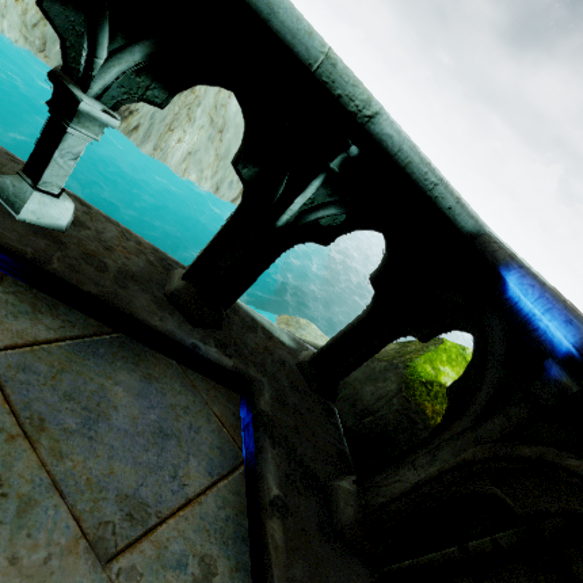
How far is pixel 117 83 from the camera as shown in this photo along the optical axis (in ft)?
5.71

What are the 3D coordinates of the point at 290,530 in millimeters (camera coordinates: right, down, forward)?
(-5, 969, 1661)

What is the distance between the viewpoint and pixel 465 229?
85.2 inches

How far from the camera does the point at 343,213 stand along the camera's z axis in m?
2.16

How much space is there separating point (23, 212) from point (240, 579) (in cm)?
172

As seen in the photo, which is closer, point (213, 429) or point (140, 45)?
point (140, 45)

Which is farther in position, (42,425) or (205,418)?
(205,418)

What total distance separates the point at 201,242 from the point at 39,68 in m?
10.0

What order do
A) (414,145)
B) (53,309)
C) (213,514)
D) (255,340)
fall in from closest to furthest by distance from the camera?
(213,514)
(53,309)
(414,145)
(255,340)

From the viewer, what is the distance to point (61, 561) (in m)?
1.10

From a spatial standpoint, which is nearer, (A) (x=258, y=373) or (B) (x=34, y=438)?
(B) (x=34, y=438)

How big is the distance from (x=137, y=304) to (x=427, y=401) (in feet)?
5.72

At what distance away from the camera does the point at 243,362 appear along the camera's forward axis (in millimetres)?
2296

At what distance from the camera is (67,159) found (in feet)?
6.01

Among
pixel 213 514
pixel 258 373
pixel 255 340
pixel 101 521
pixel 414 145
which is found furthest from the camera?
pixel 255 340

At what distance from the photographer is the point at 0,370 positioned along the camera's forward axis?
1379mm

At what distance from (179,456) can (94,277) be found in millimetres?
879

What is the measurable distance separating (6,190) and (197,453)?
1378mm

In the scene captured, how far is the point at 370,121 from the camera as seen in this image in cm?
182

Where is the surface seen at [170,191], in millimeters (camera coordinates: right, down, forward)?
(-5919, -4701, 21095)

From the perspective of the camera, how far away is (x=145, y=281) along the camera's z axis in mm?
2166

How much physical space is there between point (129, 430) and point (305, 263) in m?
35.2

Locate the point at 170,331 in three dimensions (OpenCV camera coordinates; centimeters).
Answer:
(-59, 20, 202)
